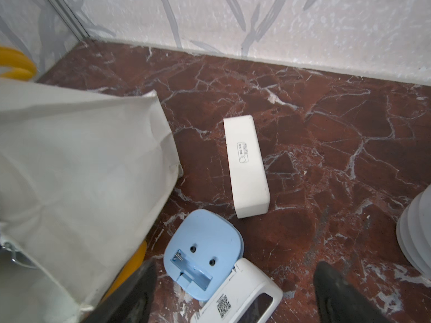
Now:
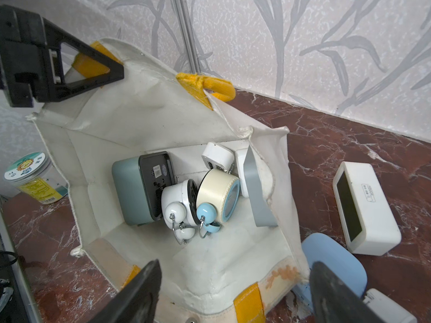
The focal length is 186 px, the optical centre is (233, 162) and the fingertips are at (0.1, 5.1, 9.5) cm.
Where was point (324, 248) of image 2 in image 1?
[202, 224]
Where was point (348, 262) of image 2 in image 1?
[225, 233]
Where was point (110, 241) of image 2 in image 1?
out of view
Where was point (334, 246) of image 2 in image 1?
[212, 219]
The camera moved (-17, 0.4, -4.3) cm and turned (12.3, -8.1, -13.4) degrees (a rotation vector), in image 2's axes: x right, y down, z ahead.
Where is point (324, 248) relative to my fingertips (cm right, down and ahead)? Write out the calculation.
Same point in image 1: (202, 224)
Lens distortion: small
With the camera's turn undone = (202, 224) rotated by (-12.3, 8.1, 13.4) degrees = (207, 264)
Parallax in x = 207 - 324 = -117 px
Pixels from centre = 207 - 233 = -26 px
Depth = (focal length * move right - pixels from centre * move ahead) / parallax = (186 * (-17) - (-26) * (-4.3)) / (-117) = (-3162 - 111.8) / (-117) = -3273.8 / (-117) = 28.0 cm
Right of the camera ~ 13.7 cm
Down from the camera ~ 12.0 cm
From the fingertips = (right, down, depth) - fingertips = (13.7, 12.0, 28.0) - (0.1, 5.1, 9.5) = (13.6, 6.9, 18.5) cm
Between the fingers? no
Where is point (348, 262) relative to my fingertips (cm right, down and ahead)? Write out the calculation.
Same point in image 1: (225, 233)
Lens distortion: small
With the camera's turn undone = (225, 233) rotated by (-12.3, 8.1, 13.4) degrees = (229, 282)
Parallax in x = 229 - 348 = -119 px
Pixels from centre = 229 - 233 = -4 px
Depth = (focal length * move right - pixels from centre * move ahead) / parallax = (186 * (-17) - (-4) * (-4.3)) / (-119) = (-3162 - 17.2) / (-119) = -3179.2 / (-119) = 26.7 cm
Right of the camera ~ 16.6 cm
Down from the camera ~ 13.4 cm
From the fingertips = (right, down, depth) - fingertips = (16.6, 13.4, 26.7) - (0.1, 5.1, 9.5) = (16.5, 8.3, 17.2) cm
Between the fingers? no
